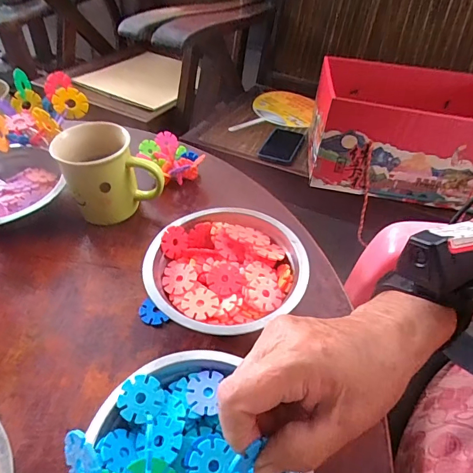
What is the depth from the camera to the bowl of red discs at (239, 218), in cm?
37.9
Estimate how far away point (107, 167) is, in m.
0.418
